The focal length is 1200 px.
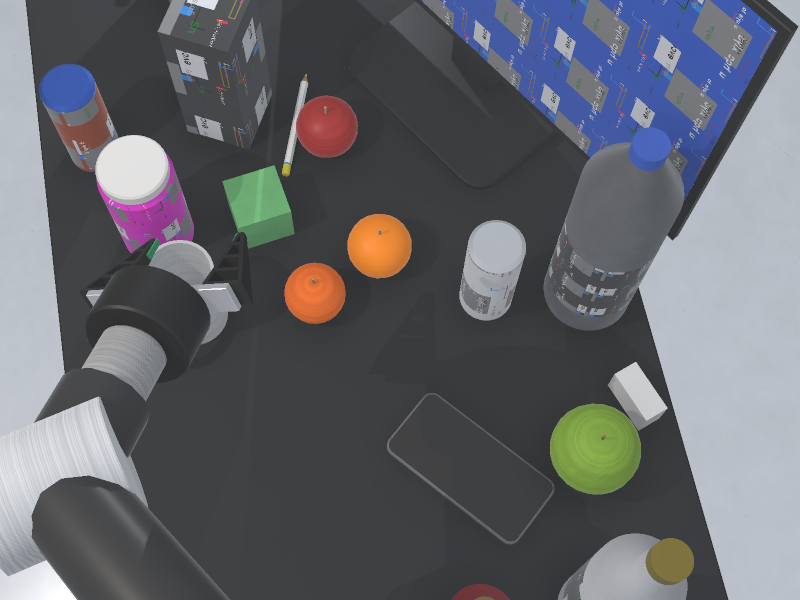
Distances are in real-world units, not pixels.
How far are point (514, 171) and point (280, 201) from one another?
25.4 cm

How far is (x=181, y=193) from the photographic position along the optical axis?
115.3 cm

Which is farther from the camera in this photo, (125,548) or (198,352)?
(198,352)

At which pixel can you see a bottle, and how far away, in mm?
[633,571], 881 mm

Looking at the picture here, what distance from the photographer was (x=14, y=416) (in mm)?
1899

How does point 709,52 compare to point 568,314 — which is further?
point 568,314

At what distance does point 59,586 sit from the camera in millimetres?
1807

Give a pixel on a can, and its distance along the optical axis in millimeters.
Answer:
(77, 113), 1144 millimeters

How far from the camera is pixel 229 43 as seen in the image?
1.098 meters

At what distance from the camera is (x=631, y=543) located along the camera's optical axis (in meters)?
0.922

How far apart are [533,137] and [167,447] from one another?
0.495 m

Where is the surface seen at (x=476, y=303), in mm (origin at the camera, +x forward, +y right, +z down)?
(1168, 74, 3)

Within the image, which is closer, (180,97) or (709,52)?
(709,52)

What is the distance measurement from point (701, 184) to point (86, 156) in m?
0.608

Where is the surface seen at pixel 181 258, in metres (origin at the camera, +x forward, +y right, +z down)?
(1.148, -0.209, -0.040)

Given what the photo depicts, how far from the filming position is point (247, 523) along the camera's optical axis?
113.2 cm

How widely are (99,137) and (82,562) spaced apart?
2.053 ft

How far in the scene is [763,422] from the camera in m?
1.916

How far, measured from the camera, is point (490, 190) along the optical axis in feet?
4.134
